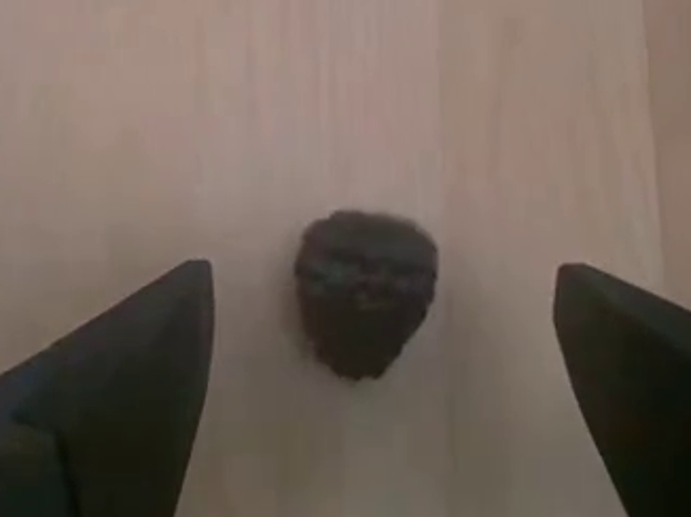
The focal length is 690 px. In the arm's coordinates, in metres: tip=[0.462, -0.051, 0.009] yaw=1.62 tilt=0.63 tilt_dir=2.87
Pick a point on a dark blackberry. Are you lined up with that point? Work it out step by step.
Dark blackberry: pixel (367, 293)
Going straight down, the gripper lands at: (354, 311)
Gap right in the picture ≈ 0.002 m
Gap up in the picture ≈ 0.003 m
Picture right, in the arm's axes = (cos(yaw), sin(yaw)) = (cos(1.62), sin(1.62)) = (-0.049, 0.999)
Picture up, in the arm's axes = (-sin(yaw), cos(yaw)) = (-0.999, -0.049)
Move = gap right × picture right + gap up × picture up = 0.002 × (-0.049, 0.999) + 0.003 × (-0.999, -0.049) = (-0.003, 0.002) m
Target = tip + move = (0.462, -0.051) + (-0.003, 0.002) = (0.459, -0.049) m
Distance to move = √((-0.003)² + 0.002²) = 0.004 m
Lined up (within 0.02 m)? 0.004 < 0.02, so yes
